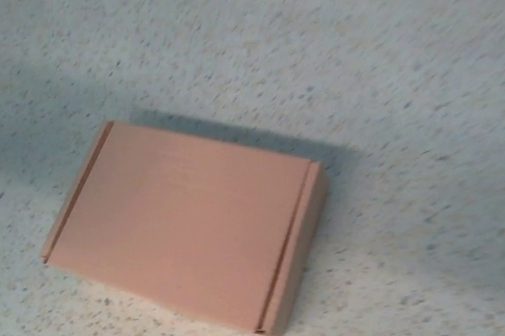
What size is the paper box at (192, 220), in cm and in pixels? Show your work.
Actual size ~ 15.6 cm
Endpoints: (72, 186), (307, 254)
Size in the image = sqrt((307 - 72)**2 + (254 - 186)**2) = 245 px
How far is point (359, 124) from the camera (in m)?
0.29
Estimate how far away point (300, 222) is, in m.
0.23
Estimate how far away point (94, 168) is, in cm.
26.3
